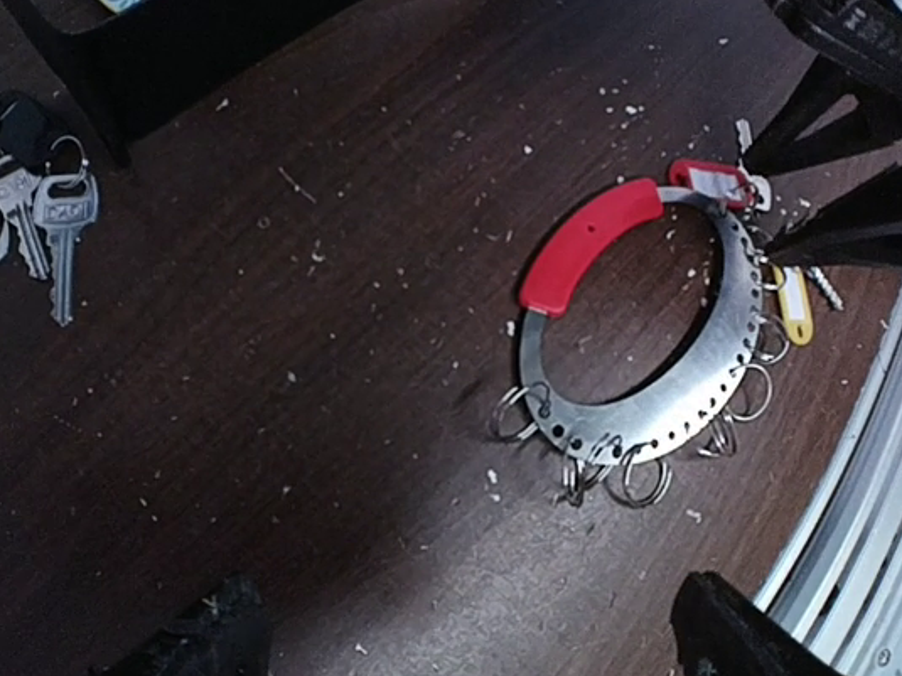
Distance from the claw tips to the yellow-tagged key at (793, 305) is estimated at 21.5 cm.
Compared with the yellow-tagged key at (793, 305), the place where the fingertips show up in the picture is lower.
